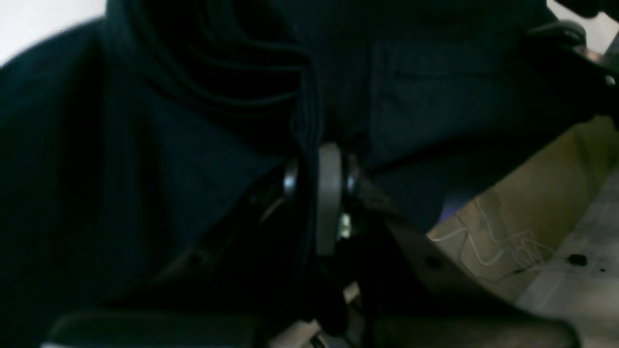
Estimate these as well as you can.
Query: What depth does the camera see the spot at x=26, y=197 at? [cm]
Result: 11 centimetres.
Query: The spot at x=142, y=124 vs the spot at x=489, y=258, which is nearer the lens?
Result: The spot at x=142, y=124.
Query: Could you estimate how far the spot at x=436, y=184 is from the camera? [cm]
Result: 18 centimetres.
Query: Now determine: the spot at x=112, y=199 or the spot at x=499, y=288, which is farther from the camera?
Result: The spot at x=499, y=288.
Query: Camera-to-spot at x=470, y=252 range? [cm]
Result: 135 centimetres.
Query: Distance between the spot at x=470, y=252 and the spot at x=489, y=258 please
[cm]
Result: 15 centimetres.
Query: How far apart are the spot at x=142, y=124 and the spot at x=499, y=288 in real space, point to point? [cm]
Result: 184 centimetres.
